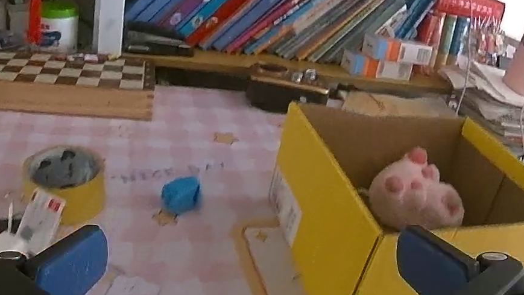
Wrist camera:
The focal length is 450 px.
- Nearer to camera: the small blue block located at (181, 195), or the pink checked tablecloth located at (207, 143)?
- the small blue block
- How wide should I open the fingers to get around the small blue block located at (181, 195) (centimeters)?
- 4.1 centimeters
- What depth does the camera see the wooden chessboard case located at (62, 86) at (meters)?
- 0.579 meters
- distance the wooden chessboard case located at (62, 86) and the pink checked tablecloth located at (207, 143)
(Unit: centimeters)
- 21.5 centimeters
